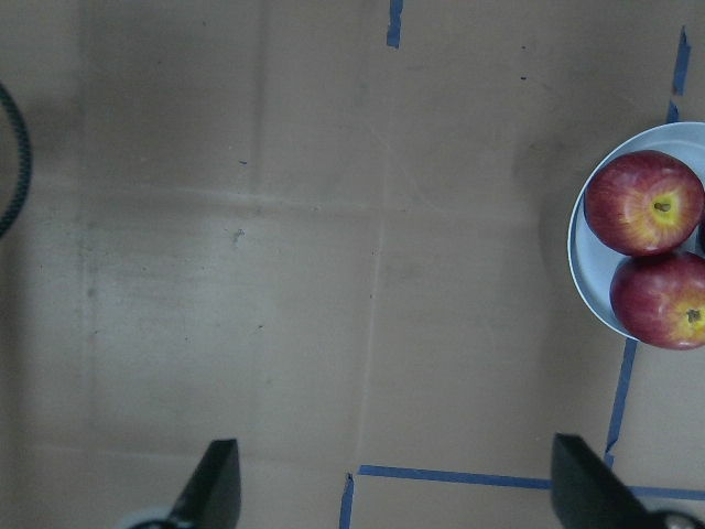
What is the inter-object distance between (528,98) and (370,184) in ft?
0.49

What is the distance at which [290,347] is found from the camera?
0.46 metres

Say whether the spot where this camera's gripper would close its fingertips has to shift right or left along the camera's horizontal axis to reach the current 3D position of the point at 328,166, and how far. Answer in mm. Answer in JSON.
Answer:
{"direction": "left", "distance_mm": 37}

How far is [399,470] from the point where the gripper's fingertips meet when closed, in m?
0.35

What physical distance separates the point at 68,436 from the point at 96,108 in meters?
0.30

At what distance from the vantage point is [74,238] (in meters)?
0.44

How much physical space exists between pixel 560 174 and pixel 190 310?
1.125ft

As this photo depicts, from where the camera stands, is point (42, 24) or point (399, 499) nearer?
point (42, 24)

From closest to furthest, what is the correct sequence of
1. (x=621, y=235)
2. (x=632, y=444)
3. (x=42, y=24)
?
(x=621, y=235), (x=42, y=24), (x=632, y=444)

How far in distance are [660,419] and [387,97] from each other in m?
0.39

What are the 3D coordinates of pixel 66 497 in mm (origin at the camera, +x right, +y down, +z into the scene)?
(-278, 225, 481)

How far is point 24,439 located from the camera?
47.0cm

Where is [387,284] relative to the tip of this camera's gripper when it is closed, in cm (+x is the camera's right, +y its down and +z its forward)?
(1.4, -3.9, 29.0)

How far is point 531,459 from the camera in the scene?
0.48 meters

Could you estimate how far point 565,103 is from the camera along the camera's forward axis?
42.5 cm

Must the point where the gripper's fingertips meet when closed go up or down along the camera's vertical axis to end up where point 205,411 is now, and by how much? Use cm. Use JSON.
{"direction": "down", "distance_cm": 7.8}

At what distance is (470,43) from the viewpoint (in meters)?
0.42

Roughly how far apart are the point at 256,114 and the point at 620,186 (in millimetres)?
291

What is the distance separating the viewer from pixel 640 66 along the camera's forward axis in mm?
421

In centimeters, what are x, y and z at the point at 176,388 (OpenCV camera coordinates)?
(-16.6, 11.6, 46.3)

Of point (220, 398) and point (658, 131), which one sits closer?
point (658, 131)

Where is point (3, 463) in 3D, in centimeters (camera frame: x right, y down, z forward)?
(-33.4, 19.0, 47.4)

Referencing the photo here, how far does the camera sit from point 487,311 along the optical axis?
0.46 metres

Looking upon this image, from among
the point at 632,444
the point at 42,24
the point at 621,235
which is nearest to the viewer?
the point at 621,235

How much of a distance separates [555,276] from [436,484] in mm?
225

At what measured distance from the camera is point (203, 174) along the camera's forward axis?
0.43 meters

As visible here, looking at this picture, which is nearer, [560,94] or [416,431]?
[560,94]
